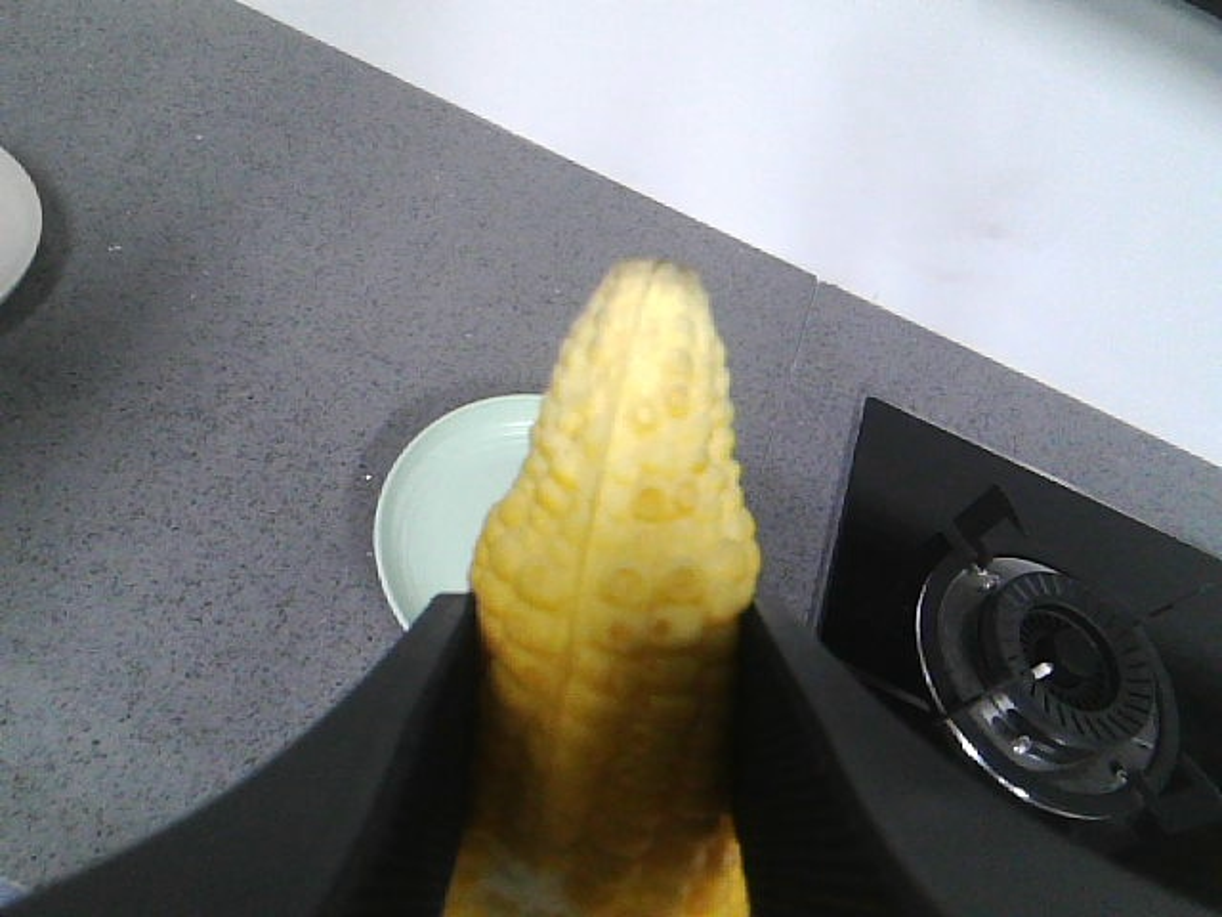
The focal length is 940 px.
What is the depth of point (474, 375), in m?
0.608
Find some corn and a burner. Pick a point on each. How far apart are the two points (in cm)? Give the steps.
Corn: pixel (617, 554), depth ≈ 9.9 cm
Burner: pixel (1051, 686), depth ≈ 54.9 cm
Offset in the image plane ≈ 28.7 cm
Depth offset = 54.9 - 9.9 = 45.0 cm
Straight-line distance = √(offset in the image plane² + depth offset²) = √(28.7² + 45.0²) = 53.4 cm
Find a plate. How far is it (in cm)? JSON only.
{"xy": [461, 467], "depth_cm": 55.2}
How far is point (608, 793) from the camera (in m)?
0.103
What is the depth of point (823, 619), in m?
0.570
